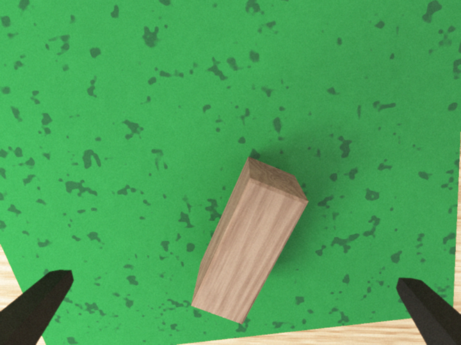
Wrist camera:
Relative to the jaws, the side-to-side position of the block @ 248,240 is 0.6 centimetres right.
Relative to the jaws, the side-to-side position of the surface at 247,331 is 0.9 centimetres right.
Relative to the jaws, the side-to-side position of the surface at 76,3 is 7.7 centimetres left.
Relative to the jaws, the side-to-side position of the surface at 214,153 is 1.1 centimetres left.
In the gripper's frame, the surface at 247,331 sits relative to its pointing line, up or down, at 10.6 centimetres down.
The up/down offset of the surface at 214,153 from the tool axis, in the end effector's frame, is 1.5 centimetres up.
